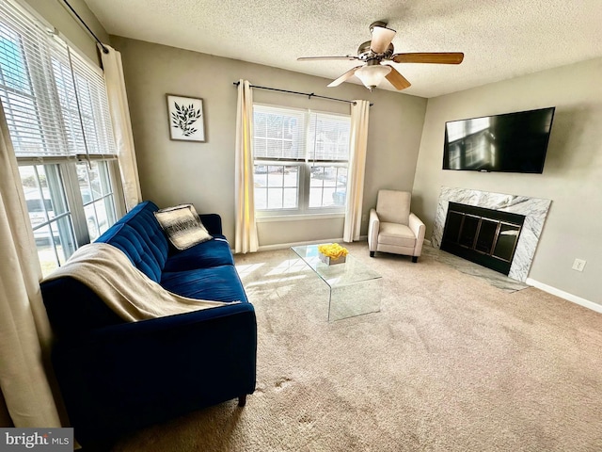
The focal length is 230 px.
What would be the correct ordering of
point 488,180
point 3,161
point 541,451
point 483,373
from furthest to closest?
point 488,180 > point 483,373 > point 541,451 > point 3,161

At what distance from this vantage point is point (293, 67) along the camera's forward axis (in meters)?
2.87

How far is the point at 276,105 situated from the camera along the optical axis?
9.77 feet

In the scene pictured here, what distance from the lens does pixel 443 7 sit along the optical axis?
1.67 metres

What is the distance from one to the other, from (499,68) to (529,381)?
305 centimetres

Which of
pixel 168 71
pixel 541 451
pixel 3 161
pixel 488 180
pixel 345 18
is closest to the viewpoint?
pixel 3 161

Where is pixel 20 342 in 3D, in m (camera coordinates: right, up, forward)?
(-0.93, -0.39, 0.77)

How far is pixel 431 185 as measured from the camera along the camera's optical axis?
3.91m

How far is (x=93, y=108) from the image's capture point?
1833 mm

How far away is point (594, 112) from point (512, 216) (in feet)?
3.92

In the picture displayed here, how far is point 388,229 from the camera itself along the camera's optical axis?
3.36 metres

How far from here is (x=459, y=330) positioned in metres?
1.94

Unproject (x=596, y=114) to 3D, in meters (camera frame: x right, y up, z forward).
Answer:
(2.85, 1.07, 2.24)

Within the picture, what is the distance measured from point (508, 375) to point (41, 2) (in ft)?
11.7

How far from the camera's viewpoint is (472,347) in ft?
5.79

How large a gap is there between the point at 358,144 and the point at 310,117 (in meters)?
0.82

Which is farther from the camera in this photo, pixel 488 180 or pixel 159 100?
pixel 488 180

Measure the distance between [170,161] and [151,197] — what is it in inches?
19.0

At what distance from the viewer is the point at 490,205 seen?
3107 mm

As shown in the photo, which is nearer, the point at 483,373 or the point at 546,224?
the point at 483,373

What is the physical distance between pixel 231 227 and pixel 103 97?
1.81 m

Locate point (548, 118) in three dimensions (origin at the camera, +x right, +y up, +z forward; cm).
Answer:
(248, 108, 232)

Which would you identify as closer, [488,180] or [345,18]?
[345,18]
